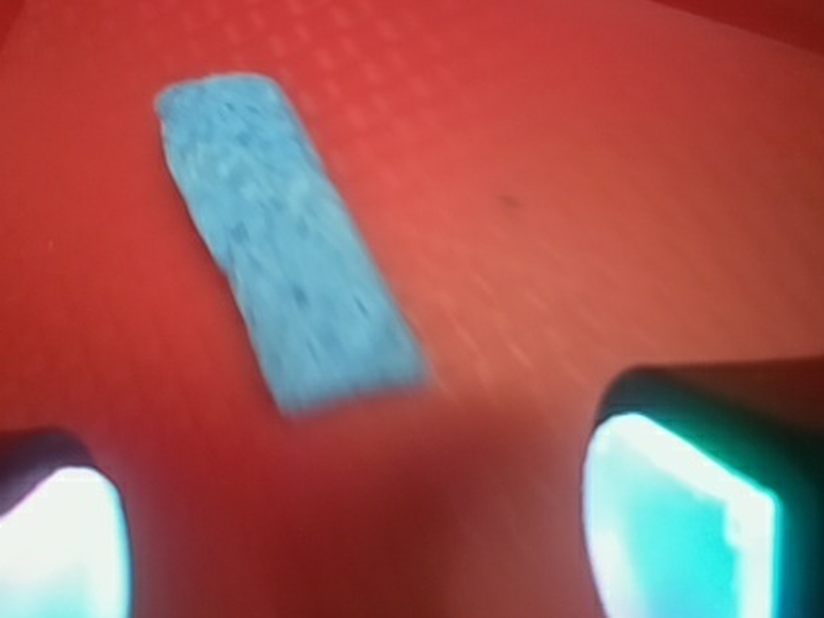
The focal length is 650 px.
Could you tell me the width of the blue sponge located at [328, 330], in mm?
25 mm
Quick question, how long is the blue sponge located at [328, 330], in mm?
65 mm
